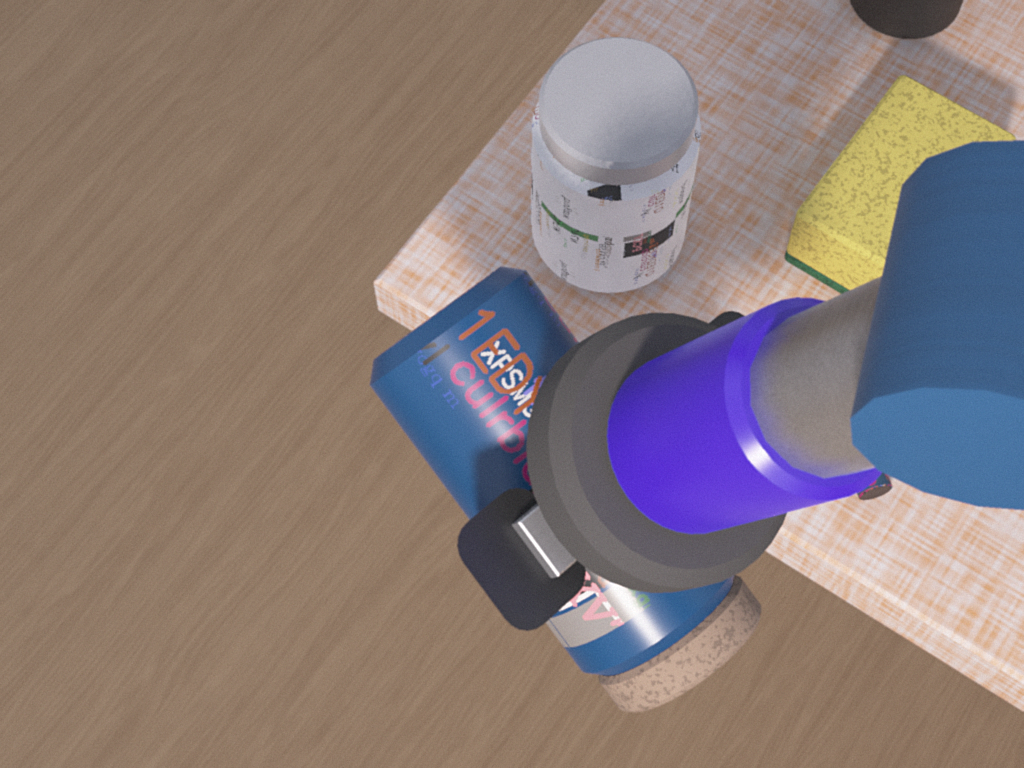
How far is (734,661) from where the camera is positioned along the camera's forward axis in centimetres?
155.1

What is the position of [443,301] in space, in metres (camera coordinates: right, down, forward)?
(-0.030, -0.036, 0.713)

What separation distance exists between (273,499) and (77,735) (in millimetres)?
286

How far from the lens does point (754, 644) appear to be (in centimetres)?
155.8

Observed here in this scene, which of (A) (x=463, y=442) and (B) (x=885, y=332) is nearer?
(B) (x=885, y=332)

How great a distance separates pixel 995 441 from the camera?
0.333 meters

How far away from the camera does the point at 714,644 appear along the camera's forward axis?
530mm

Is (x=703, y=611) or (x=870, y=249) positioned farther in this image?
(x=870, y=249)

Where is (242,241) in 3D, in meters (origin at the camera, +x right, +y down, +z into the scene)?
(-0.285, -0.151, 1.750)

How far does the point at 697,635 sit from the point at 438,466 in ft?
0.326

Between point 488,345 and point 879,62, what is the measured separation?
332mm

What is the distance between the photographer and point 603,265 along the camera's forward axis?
686mm

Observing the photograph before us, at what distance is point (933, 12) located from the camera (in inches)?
29.41

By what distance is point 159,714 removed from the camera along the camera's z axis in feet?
5.036

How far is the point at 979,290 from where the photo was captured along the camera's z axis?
1.074 ft

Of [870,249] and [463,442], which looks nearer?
[463,442]

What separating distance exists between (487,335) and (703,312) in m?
0.212

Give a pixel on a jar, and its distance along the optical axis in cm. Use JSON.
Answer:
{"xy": [613, 163], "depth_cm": 62.4}
